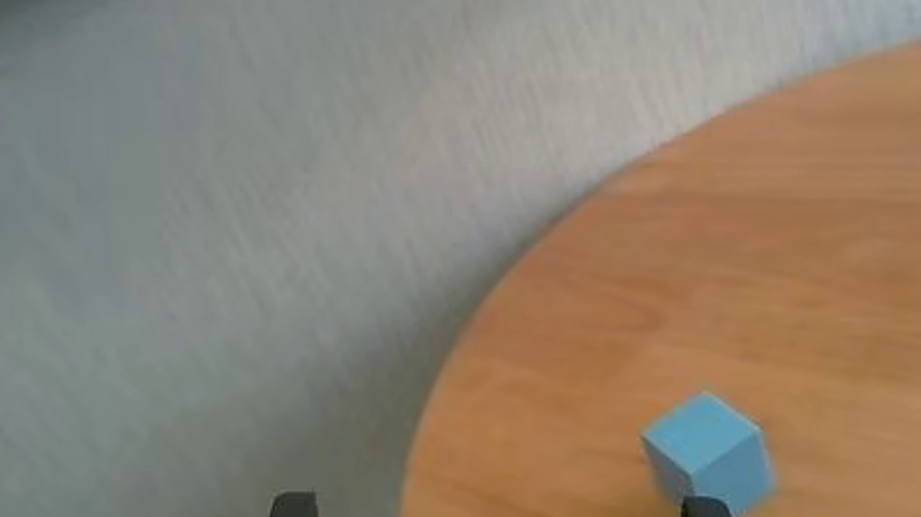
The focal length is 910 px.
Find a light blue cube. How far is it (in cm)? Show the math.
Pixel: (707, 451)
Edge pixels: (679, 410), (743, 511)
Span in pixels = √((743 − 679)² + (511 − 410)²) = 120 px
True span ≈ 4.1 cm
Distance = focal length × true span / span in pixels = 910 × 4.1 / 120 = 31.1 cm
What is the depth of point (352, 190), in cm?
51.4
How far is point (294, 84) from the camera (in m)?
0.48
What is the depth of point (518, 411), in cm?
40.8
